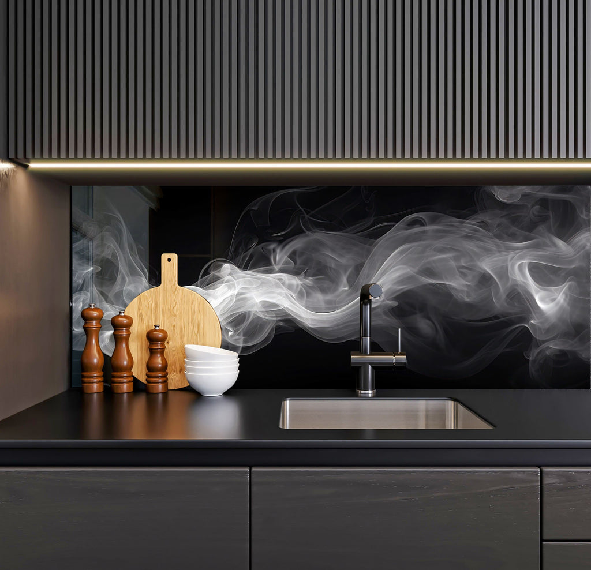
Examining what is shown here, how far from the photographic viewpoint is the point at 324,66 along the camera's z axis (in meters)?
1.29

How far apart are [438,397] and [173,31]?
131cm

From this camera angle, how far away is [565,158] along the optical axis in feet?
4.24

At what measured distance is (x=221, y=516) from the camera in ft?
3.34

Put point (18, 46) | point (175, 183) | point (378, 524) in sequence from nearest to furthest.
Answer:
point (378, 524)
point (18, 46)
point (175, 183)

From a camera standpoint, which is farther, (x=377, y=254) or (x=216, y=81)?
(x=377, y=254)

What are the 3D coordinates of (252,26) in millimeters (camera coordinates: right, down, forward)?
(-115, -689, 1296)

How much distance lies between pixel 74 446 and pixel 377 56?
47.4 inches

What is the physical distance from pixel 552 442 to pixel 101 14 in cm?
151

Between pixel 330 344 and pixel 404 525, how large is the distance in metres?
0.74

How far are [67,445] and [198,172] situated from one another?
818mm

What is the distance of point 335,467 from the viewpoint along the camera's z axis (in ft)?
3.35

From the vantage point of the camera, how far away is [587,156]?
1.28m

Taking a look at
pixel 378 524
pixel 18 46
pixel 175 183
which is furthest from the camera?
pixel 175 183

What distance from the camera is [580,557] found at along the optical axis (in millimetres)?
1008

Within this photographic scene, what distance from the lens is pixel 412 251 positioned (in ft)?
5.49

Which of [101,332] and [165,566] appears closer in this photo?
[165,566]

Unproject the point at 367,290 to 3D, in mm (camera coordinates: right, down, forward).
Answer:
(222, 17, 1498)

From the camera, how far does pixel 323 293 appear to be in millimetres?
1669

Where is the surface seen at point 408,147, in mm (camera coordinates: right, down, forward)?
(300, -363, 1286)

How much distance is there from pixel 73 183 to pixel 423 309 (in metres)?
1.26

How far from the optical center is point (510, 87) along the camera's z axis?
1285 mm
